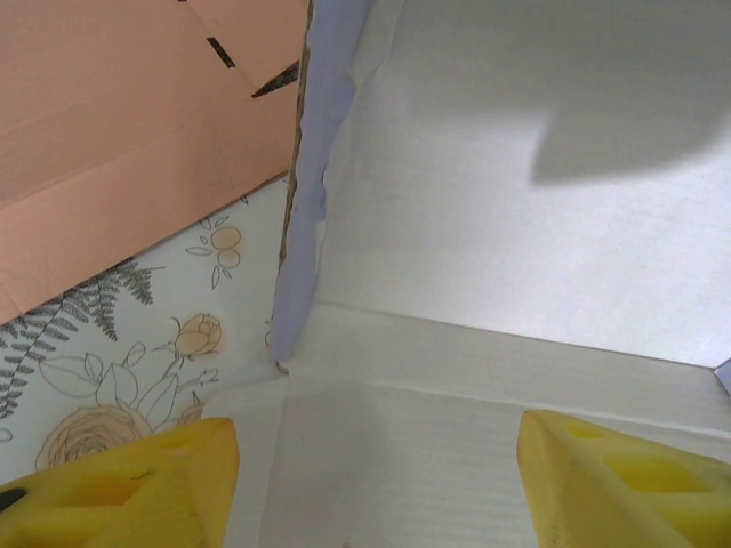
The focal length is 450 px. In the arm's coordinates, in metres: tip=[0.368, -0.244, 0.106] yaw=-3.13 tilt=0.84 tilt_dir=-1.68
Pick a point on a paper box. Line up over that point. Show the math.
Paper box: at (508, 239)
Going straight down, the gripper lands at: (349, 444)
Gap right in the image ~ 0.051 m
Gap up in the image ~ 0.065 m
Image right, in the arm's axes = (cos(yaw), sin(yaw)) = (cos(-3.13), sin(-3.13)) = (-1.000, -0.012)
Image up, in the arm's axes = (-sin(yaw), cos(yaw)) = (0.012, -1.000)
Move = gap right * image right + gap up * image up = 0.051 * (-1.000, -0.012) + 0.065 * (0.012, -1.000) = (-0.050, -0.066) m
Goal = tip + move = (0.368, -0.244) + (-0.050, -0.066) = (0.318, -0.310) m
Length of the move = sqrt((-0.050)**2 + (-0.066)**2) = 0.083 m
Already lined up (within 0.02 m)? 0.083 >= 0.02, so no
